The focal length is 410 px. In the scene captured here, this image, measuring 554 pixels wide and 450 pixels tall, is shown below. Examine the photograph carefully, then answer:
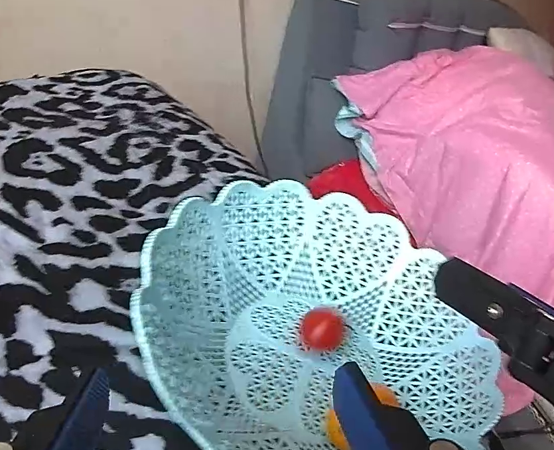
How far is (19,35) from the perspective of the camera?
32.79 inches

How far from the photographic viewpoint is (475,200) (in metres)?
0.89

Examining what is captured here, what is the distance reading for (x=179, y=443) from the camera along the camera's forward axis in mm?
177

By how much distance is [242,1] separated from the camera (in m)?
1.14

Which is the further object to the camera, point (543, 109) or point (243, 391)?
point (543, 109)

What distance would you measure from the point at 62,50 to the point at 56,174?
0.86 meters

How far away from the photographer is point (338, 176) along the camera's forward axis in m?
1.26

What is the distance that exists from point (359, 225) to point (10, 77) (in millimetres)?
1041

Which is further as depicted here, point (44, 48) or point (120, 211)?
point (44, 48)

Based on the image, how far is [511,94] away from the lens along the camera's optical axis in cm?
102.1

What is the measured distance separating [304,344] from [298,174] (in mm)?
1155

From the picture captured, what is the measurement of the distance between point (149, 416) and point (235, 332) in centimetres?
7.7

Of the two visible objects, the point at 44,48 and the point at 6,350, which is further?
the point at 44,48

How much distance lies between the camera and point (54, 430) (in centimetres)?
6.9

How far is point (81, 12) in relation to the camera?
0.90 metres

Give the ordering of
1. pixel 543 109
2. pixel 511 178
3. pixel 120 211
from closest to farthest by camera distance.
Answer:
pixel 120 211
pixel 511 178
pixel 543 109

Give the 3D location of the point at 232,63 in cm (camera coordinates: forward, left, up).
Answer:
(125.1, 13.1, 52.6)

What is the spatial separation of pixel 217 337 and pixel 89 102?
0.33 meters

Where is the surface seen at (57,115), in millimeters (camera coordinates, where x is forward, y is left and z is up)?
(377, 227, 121)

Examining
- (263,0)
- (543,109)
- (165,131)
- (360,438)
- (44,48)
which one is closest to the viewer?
(360,438)

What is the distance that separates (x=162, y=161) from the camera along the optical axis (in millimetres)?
358

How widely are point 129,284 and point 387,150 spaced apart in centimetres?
100.2

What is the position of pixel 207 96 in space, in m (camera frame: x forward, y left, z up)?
(1.273, 0.214, 0.421)
